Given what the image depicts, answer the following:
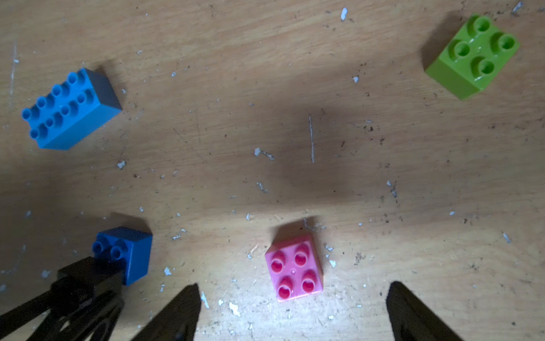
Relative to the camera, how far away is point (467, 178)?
0.452 ft

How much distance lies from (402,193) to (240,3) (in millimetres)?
179

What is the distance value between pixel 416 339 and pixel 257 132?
0.458 feet

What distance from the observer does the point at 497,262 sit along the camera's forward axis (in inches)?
5.26

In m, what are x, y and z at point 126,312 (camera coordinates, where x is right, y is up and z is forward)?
(-0.121, -0.109, 0.190)

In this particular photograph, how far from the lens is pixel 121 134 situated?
194 millimetres

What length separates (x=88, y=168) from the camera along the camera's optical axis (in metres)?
0.20

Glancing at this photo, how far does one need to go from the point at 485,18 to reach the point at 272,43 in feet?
0.43

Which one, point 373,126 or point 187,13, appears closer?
point 373,126

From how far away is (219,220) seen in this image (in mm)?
174

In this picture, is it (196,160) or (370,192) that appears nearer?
(370,192)

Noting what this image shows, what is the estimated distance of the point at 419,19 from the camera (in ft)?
0.48

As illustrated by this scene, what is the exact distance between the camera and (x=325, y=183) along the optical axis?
6.19 inches

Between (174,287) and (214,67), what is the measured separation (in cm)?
16.5

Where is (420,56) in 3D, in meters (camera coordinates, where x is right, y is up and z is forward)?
(0.102, 0.073, 0.145)

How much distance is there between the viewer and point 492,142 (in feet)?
0.44

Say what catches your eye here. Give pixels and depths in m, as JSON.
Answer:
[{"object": "tabletop", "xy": [343, 179], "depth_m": 0.155}, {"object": "green brick", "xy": [472, 55], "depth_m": 0.121}, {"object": "lego bricks", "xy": [293, 268], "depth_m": 0.142}]
